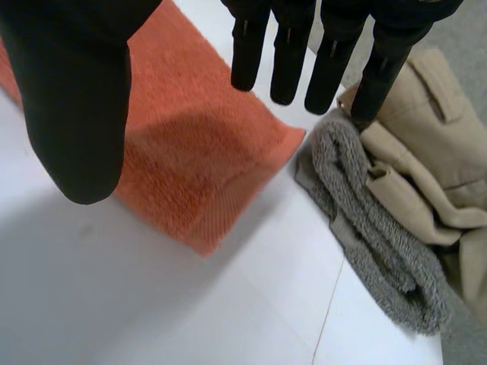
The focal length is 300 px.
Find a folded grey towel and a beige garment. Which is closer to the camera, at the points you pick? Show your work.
Folded grey towel: pixel (374, 227), depth ≈ 23.2 cm
Beige garment: pixel (426, 153), depth ≈ 20.8 cm
Compare the depths: 20.8 < 23.2
Answer: beige garment
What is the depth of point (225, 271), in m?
0.17
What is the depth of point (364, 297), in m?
0.23
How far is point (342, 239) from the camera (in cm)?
25.0
